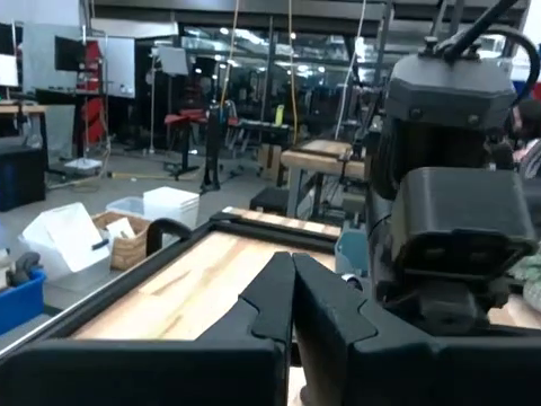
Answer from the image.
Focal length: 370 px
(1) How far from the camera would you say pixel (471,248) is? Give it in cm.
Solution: Maybe 15.8 centimeters.
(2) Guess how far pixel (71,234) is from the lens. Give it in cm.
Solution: Roughly 206.7 centimeters from the viewpoint.
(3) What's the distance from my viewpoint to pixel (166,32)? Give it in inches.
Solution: Roughly 200.0 inches from the viewpoint.
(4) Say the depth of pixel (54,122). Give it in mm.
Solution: Its depth is about 3951 millimeters.
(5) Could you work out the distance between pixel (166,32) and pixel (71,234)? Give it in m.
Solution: That's roughly 3.977 meters.
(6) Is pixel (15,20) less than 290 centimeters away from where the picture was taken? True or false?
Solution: False.
